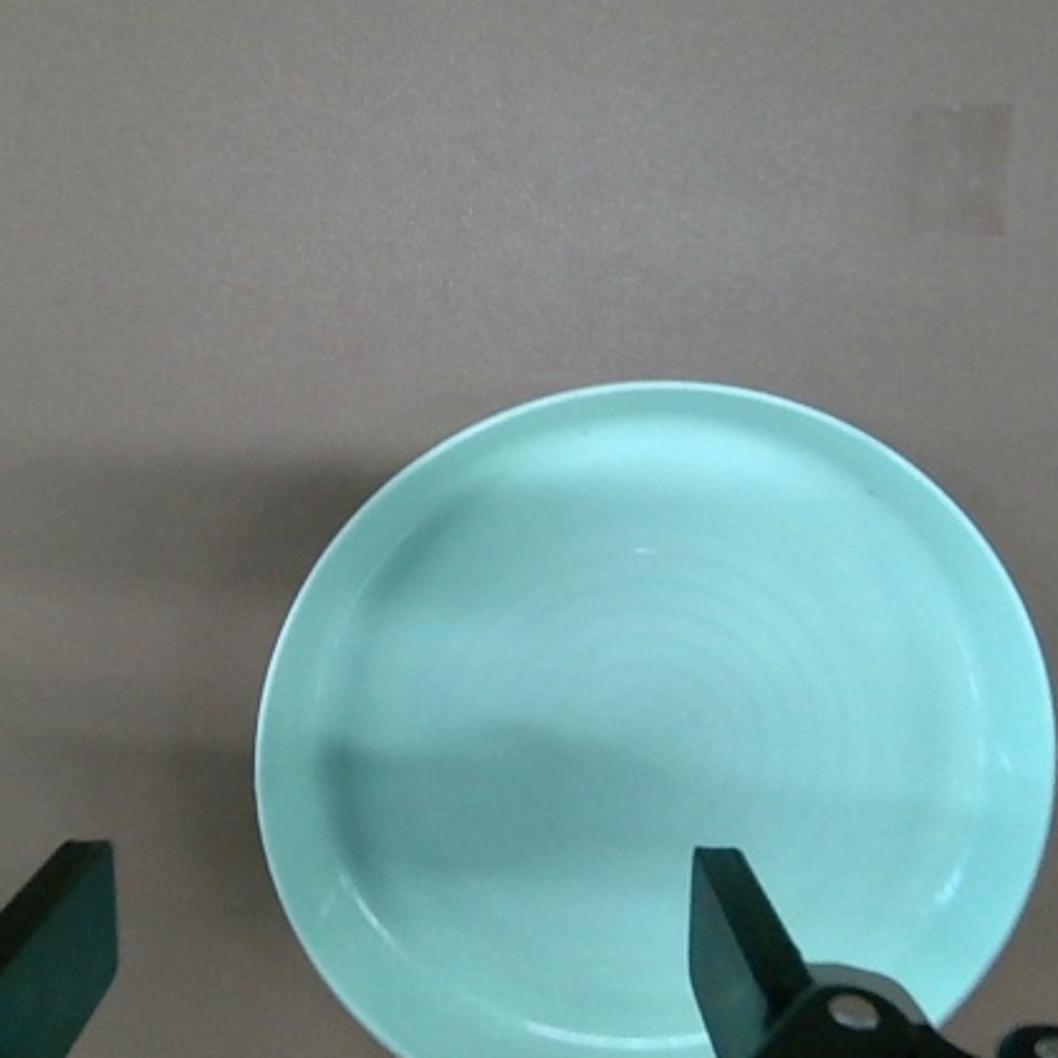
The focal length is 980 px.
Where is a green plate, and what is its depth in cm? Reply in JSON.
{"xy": [647, 731], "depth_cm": 23.7}
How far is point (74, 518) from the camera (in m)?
0.24
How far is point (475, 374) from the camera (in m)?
0.23
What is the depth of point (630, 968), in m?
0.25
